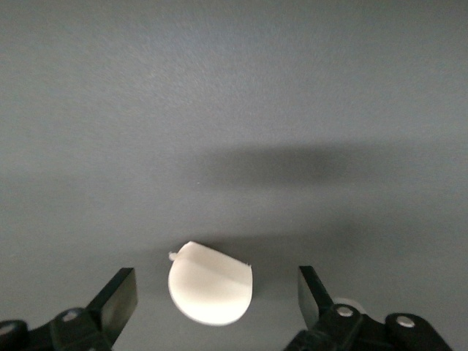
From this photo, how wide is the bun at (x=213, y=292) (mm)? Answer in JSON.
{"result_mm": 63}
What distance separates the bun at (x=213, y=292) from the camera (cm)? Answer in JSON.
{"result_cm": 20.0}
